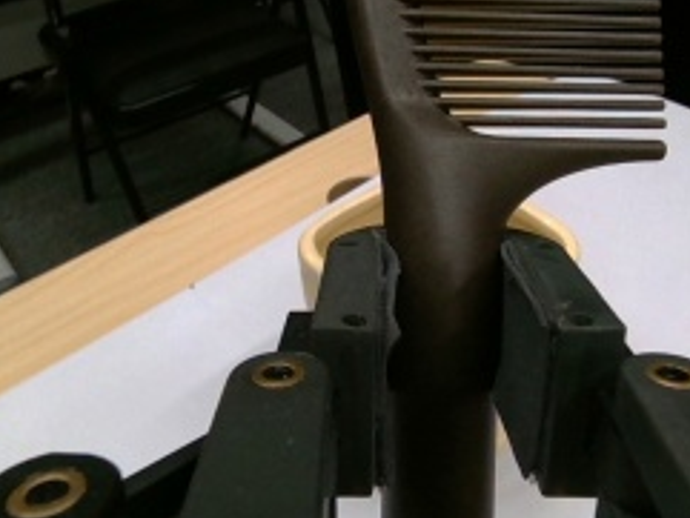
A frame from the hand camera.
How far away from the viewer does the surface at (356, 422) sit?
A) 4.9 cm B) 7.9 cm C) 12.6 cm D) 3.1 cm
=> B
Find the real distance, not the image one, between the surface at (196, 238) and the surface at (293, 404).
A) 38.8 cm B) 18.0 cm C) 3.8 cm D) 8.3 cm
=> A
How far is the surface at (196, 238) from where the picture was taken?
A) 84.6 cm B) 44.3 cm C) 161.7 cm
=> B
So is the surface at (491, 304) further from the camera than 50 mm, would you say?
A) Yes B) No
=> A
